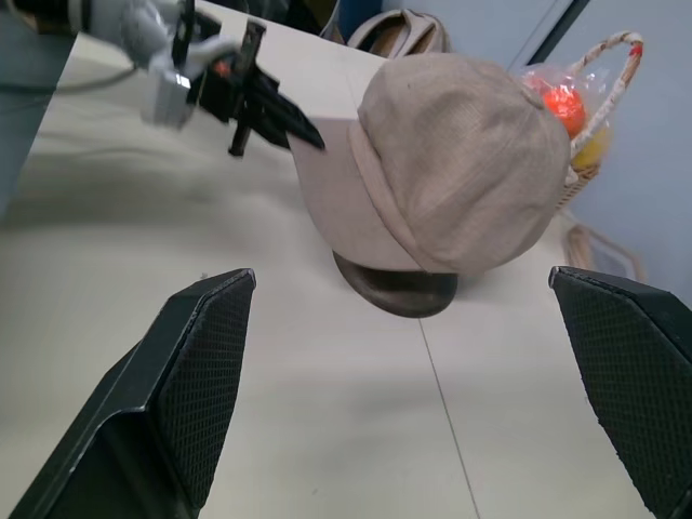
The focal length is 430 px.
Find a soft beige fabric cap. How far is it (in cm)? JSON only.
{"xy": [446, 178], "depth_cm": 34.2}
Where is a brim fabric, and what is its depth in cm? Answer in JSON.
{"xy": [344, 215], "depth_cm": 38.1}
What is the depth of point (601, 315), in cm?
8.4
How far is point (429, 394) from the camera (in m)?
0.408
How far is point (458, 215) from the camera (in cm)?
35.2
